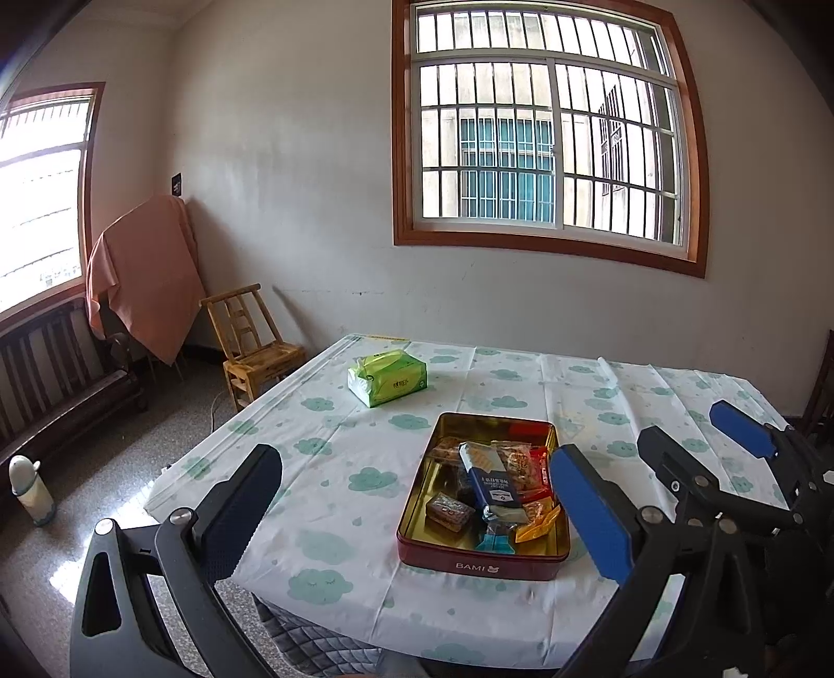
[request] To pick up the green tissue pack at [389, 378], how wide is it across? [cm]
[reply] 9.5 centimetres
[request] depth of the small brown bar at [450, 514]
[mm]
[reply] 329 millimetres
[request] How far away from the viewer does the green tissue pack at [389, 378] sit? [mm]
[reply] 596 millimetres
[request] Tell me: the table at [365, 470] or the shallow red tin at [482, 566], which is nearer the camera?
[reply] the shallow red tin
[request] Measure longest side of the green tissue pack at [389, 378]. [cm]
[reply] 15.7 centimetres
